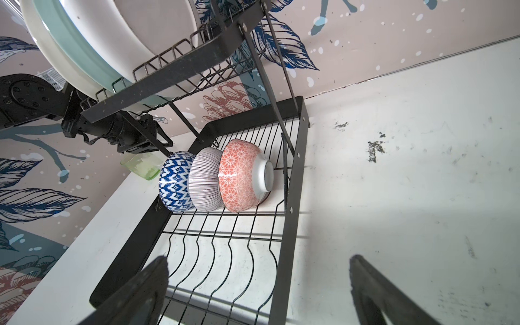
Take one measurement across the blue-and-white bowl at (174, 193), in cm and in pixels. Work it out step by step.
Actual size ≈ 10.5 cm
Edges: (176, 211), (177, 152)
Size in the image = √((177 - 176)² + (211 - 152)²) = 59 px
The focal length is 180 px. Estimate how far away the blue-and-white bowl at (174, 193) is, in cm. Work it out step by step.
Depth = focal length × actual size / size in the image = 180 × 10.5 / 59 = 32.0 cm
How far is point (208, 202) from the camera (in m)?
0.304
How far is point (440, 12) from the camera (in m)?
0.364
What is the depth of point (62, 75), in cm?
22.6
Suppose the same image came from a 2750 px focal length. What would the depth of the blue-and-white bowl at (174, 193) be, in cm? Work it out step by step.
Depth = focal length × actual size / size in the image = 2750 × 10.5 / 59 = 489.4 cm
